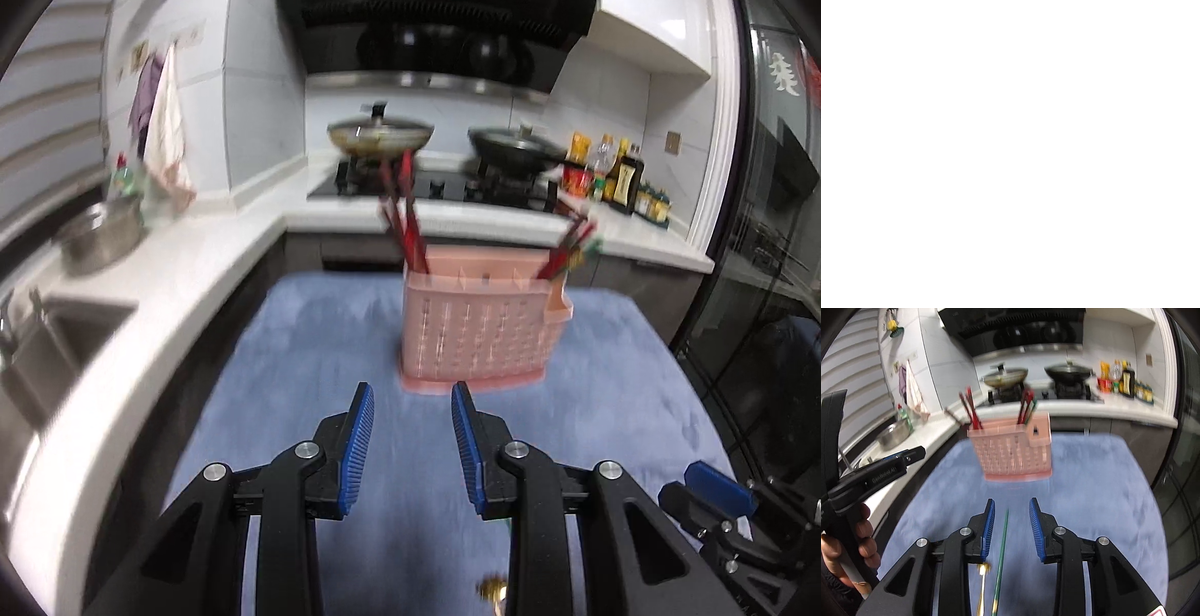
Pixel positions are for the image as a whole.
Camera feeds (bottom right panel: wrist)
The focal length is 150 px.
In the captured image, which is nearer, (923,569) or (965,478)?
(923,569)

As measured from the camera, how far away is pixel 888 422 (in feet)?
2.597

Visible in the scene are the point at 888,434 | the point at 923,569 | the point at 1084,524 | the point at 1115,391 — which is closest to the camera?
the point at 923,569

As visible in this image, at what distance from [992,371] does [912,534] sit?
127.2 centimetres

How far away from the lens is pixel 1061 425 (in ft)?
2.243

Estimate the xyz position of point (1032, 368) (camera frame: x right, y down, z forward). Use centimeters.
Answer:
(17.2, -80.3, 98.8)

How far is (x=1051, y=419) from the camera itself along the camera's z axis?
675mm

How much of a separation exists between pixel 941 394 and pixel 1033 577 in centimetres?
94.4

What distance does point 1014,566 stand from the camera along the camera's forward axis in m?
0.217

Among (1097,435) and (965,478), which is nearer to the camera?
(965,478)

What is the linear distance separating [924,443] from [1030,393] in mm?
538

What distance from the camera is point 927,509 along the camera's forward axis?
13.88 inches

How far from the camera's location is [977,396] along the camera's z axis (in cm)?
112.1

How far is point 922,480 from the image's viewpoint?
1.687ft

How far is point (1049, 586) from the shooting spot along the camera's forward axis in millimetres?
176

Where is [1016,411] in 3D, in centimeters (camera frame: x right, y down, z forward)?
(2.2, -27.1, 68.2)

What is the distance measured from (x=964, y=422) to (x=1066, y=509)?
70.5cm
